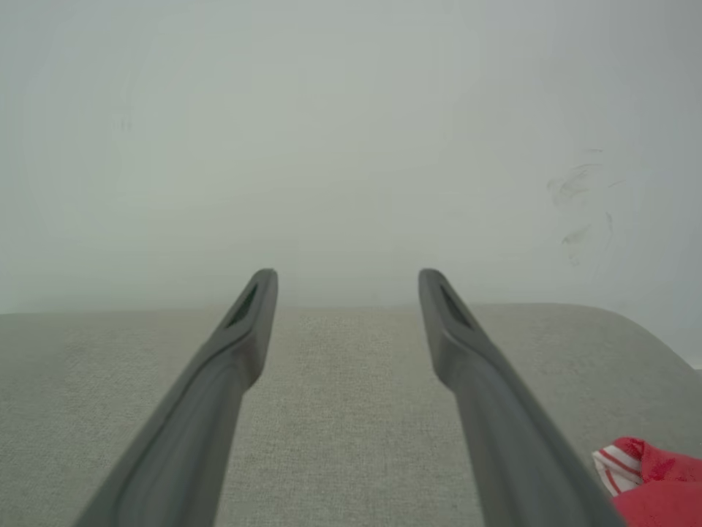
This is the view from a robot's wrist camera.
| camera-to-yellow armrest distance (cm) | no yellow armrest in this image |
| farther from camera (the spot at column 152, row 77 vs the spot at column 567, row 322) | spot at column 152, row 77 |
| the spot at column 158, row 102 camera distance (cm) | 55.6 |
